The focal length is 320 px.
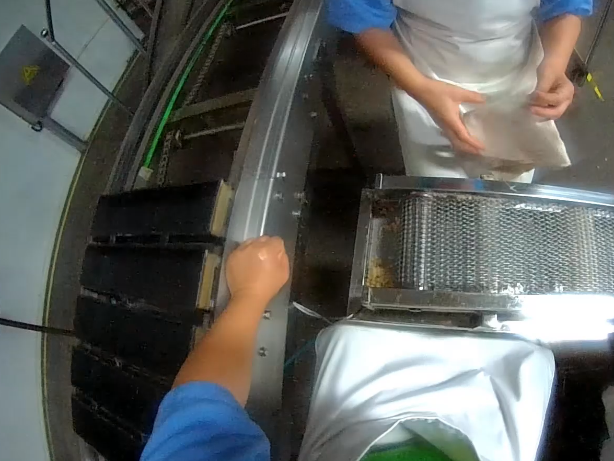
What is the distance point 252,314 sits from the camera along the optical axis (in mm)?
398

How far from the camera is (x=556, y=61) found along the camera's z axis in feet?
1.209

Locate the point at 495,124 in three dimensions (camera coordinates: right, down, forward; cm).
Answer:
(32.2, -19.7, 47.2)

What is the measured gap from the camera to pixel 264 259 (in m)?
0.432

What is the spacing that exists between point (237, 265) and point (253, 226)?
3.84 inches

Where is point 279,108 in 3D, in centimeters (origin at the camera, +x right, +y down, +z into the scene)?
(-5.7, -22.8, 57.2)

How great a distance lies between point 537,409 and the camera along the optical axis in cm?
38.0

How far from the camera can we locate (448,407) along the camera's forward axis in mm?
432

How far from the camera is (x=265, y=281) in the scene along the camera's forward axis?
1.410 feet

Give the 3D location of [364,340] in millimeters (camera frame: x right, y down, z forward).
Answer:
(106, 208, 579)

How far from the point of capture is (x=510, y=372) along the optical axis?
0.446 meters

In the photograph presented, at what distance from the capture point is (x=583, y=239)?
0.364 m

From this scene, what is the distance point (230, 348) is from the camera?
1.152 feet

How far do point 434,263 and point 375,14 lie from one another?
46.4cm
